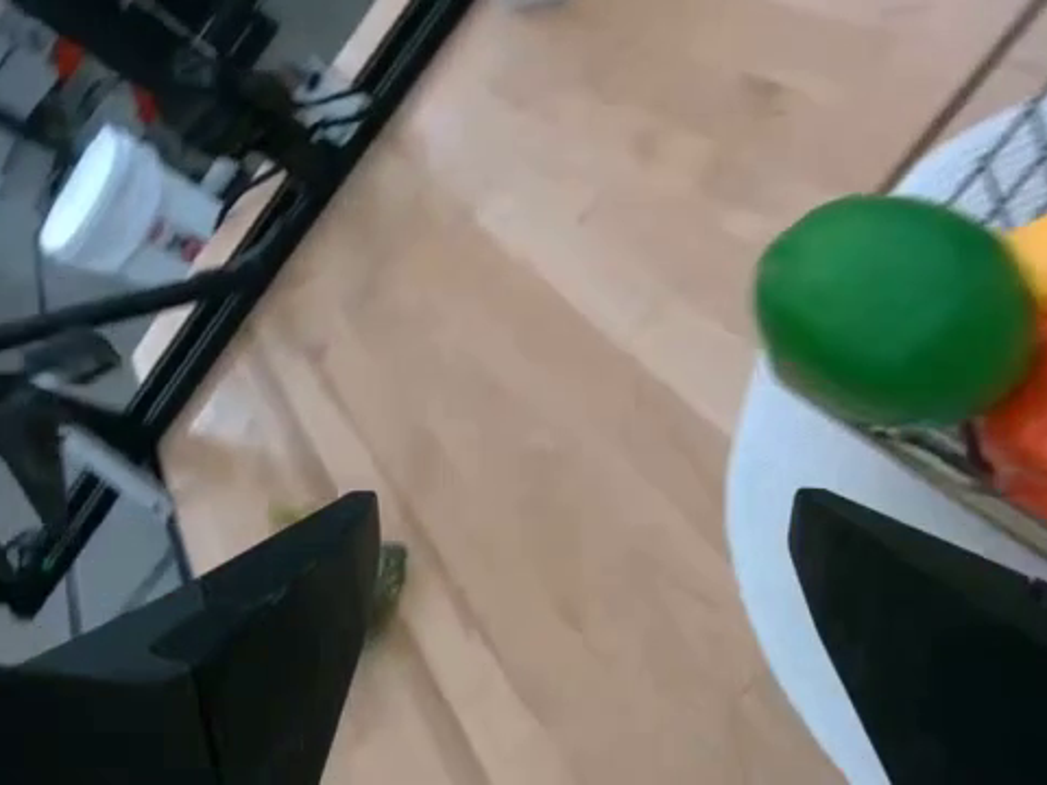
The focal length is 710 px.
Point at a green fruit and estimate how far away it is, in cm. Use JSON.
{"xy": [893, 297], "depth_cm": 19.0}
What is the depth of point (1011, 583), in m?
0.072
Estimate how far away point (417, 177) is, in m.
0.643
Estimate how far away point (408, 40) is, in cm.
70.0
